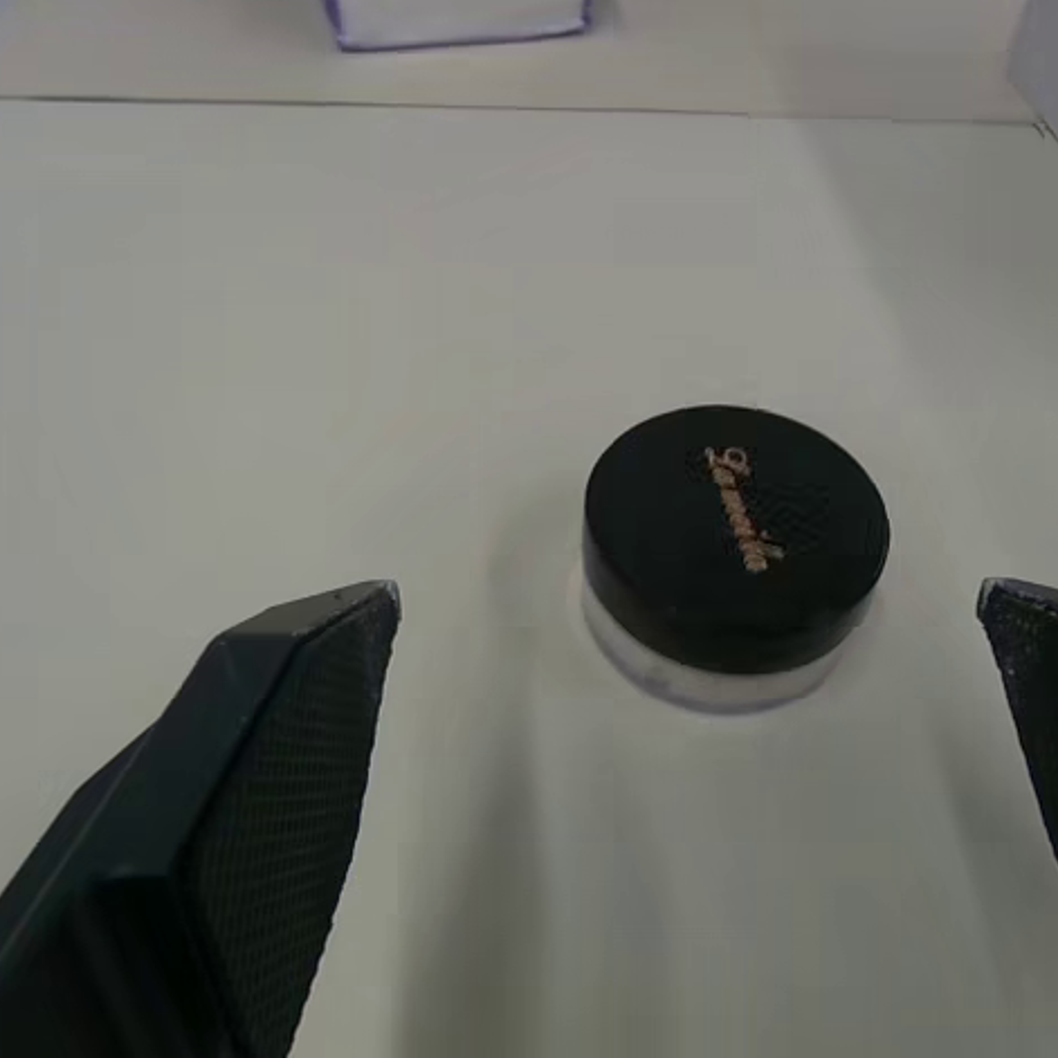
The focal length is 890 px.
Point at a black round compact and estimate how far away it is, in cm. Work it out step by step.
Pixel: (735, 529)
Edge pixels: (736, 407), (736, 708)
Size in pixels = 708 - 407 = 301 px
Physical size ≈ 5.5 cm
Distance from the camera = focal length · physical size / size in pixels = 890 · 5.5 / 301 = 16.3 cm
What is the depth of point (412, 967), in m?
0.127
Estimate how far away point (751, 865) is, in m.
0.138
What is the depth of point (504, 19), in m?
0.327
